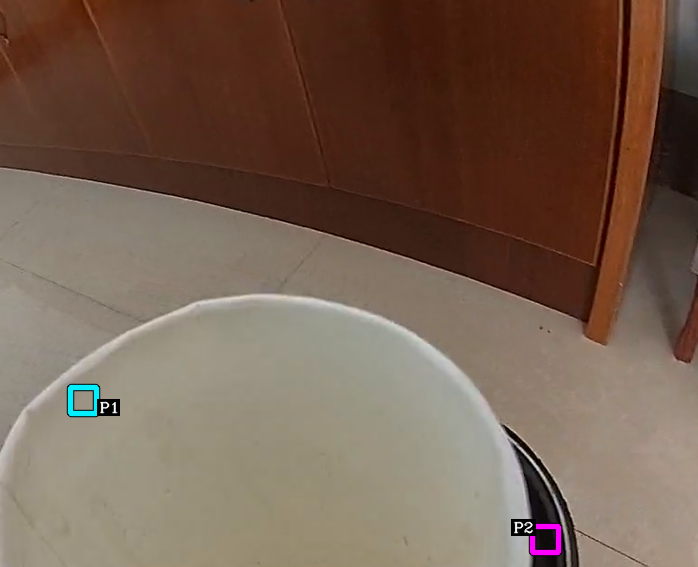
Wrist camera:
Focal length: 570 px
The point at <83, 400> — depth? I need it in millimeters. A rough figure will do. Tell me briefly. 82 mm, roughly.
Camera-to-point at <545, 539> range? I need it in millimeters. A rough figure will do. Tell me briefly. Depth: 306 mm.
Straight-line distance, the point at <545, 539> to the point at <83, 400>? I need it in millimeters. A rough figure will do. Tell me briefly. roughly 310 mm
